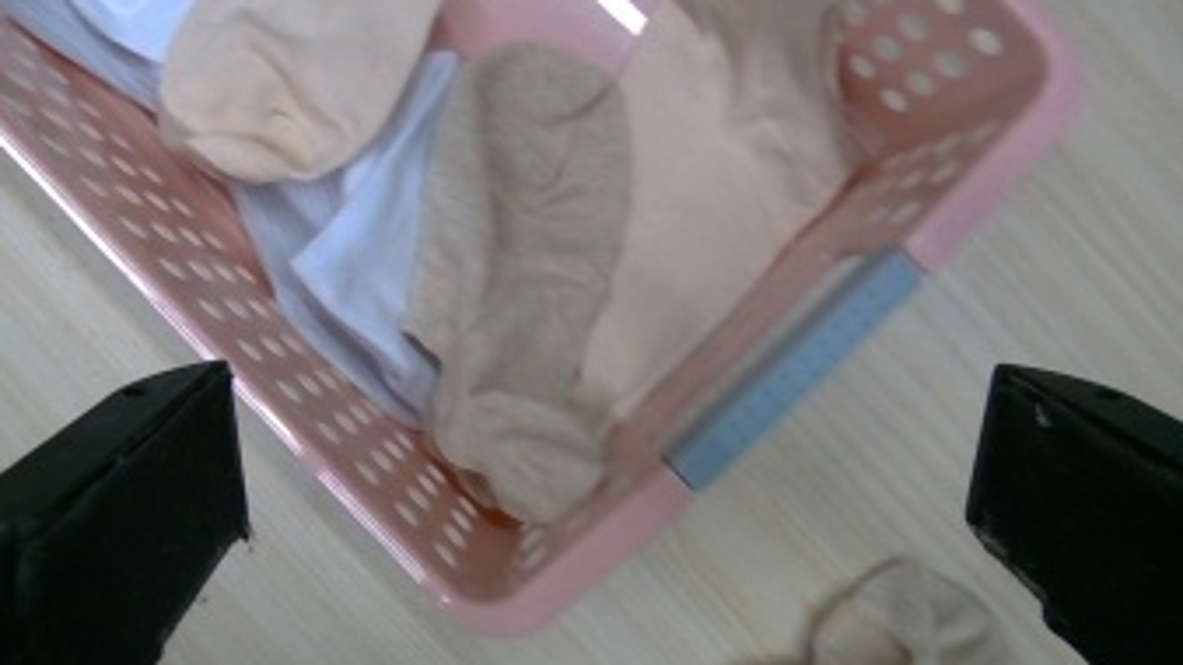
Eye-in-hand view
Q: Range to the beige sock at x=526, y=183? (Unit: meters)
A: 0.257 m
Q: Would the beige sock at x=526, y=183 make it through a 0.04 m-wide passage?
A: no
